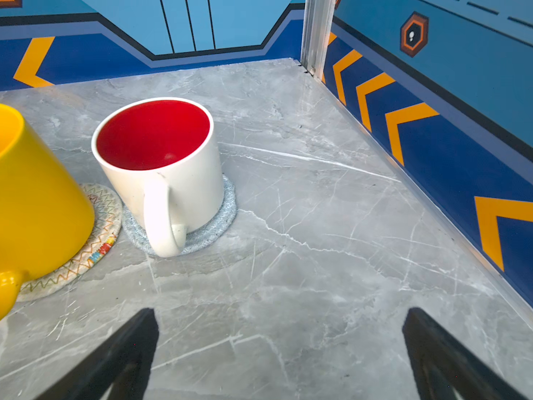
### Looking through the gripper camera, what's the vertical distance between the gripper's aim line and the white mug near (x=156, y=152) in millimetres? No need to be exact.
Up by 7 millimeters

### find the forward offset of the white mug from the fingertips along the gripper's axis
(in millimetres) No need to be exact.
~155 millimeters

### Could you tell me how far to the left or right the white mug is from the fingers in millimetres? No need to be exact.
Left by 117 millimeters

